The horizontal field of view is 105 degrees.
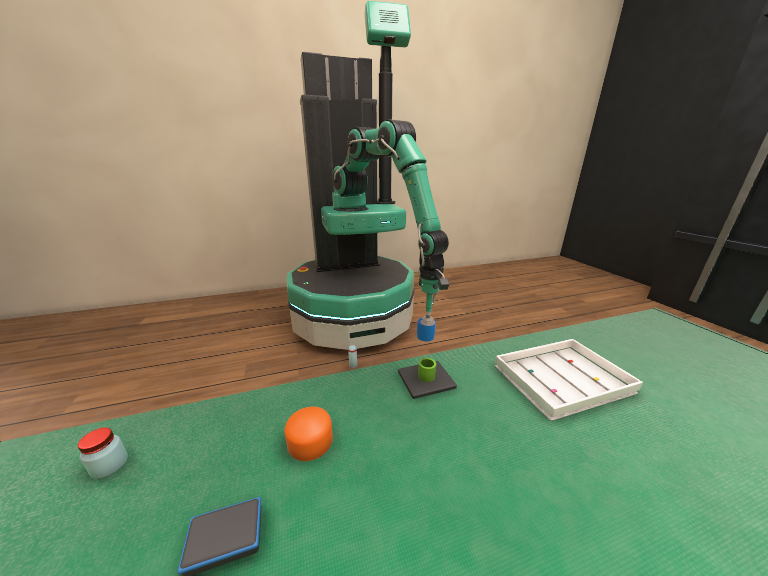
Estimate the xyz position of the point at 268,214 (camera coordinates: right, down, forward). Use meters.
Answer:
(-0.621, -0.395, 1.576)

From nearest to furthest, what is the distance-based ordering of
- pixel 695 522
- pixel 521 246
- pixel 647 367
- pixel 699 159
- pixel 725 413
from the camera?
pixel 695 522 < pixel 725 413 < pixel 647 367 < pixel 699 159 < pixel 521 246

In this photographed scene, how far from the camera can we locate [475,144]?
1.781 m

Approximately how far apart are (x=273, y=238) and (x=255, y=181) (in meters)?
0.303

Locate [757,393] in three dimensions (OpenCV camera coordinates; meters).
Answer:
(1.220, 0.344, 0.957)

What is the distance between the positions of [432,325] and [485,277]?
113.8 cm

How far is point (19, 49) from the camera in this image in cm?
109.6

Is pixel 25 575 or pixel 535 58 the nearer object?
pixel 25 575

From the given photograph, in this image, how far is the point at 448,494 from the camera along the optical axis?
2.186ft

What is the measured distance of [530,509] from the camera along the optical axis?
25.13 inches

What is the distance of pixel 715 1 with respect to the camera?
1.377 metres

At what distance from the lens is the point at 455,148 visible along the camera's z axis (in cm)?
175.2

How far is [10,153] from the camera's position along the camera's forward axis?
1192 mm

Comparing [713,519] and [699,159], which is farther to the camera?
[699,159]

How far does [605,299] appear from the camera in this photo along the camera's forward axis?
1608 millimetres

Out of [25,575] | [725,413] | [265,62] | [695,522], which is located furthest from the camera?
[265,62]

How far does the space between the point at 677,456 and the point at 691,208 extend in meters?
1.256

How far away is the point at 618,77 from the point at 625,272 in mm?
1202

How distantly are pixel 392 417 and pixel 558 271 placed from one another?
1.711 meters

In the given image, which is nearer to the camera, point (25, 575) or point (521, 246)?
point (25, 575)

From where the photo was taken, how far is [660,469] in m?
0.721

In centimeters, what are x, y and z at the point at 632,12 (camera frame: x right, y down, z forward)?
(143.3, -158.9, 169.1)

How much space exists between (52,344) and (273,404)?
107.3 cm
